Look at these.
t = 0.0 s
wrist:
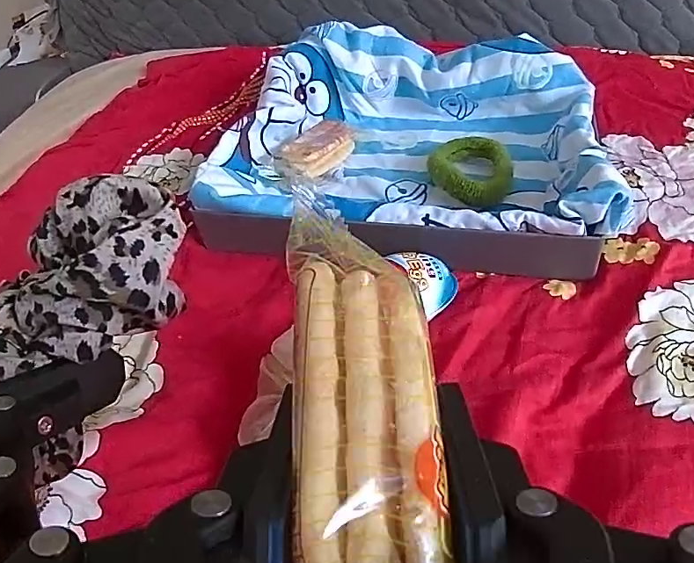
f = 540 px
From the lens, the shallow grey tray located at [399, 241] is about 0.362 m away.
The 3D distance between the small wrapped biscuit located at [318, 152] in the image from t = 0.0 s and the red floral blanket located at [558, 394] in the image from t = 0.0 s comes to 0.272 m.
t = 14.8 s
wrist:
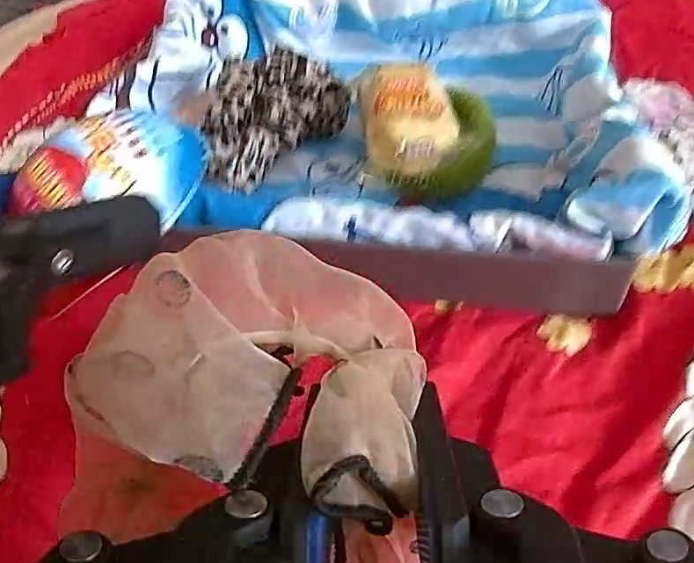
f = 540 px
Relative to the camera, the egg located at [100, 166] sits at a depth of 0.133 m.
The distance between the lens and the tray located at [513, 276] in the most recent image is 0.209 m.
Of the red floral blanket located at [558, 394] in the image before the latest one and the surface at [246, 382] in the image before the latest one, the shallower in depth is the red floral blanket located at [558, 394] in the image before the latest one.
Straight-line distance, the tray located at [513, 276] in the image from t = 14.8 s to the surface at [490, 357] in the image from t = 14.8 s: 0.035 m.
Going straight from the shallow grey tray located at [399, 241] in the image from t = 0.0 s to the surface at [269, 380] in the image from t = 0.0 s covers 0.132 m.
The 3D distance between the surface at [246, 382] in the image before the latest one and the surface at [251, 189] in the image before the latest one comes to 0.153 m.
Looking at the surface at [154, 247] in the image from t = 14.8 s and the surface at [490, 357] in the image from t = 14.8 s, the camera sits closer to the surface at [154, 247] in the image from t = 14.8 s.
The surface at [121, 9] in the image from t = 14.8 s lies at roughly 0.479 m from the camera.
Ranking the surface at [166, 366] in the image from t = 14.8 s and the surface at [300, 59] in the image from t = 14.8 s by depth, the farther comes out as the surface at [300, 59] in the image from t = 14.8 s.
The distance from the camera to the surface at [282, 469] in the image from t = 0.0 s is 0.087 m.
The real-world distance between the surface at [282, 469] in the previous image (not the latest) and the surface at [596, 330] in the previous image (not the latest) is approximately 0.274 m.
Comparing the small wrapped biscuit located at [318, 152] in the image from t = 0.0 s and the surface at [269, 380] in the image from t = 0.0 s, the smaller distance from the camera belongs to the surface at [269, 380] in the image from t = 0.0 s.
